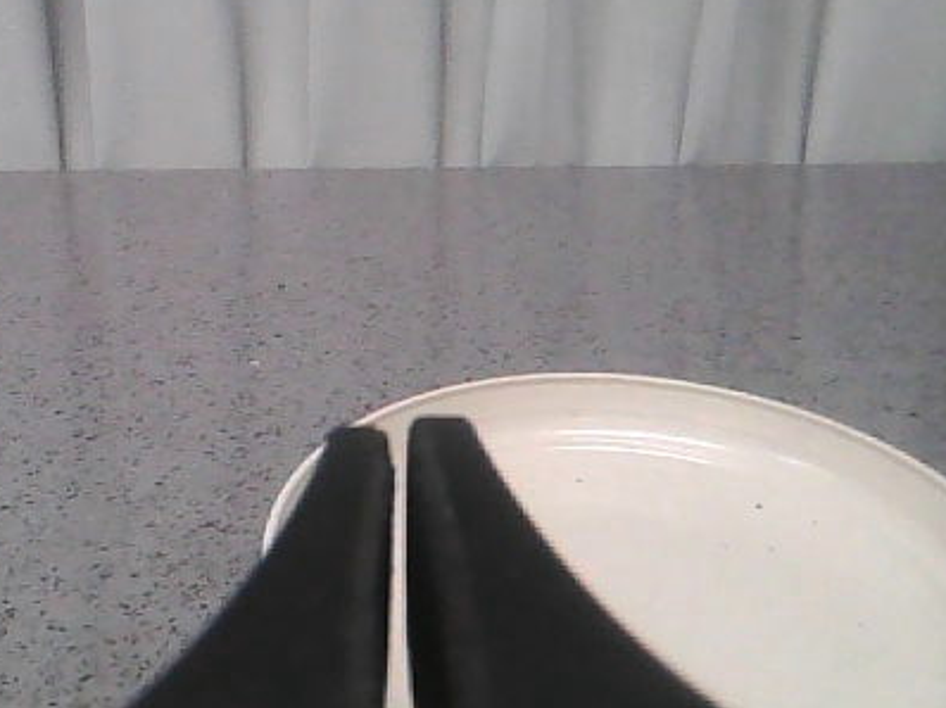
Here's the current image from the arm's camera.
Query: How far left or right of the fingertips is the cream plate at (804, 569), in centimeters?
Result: 11.7 cm to the right.
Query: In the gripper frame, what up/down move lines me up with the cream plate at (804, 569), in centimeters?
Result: Shift 14.3 cm down.
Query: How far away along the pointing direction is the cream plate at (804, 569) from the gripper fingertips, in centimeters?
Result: Still 16.4 cm.
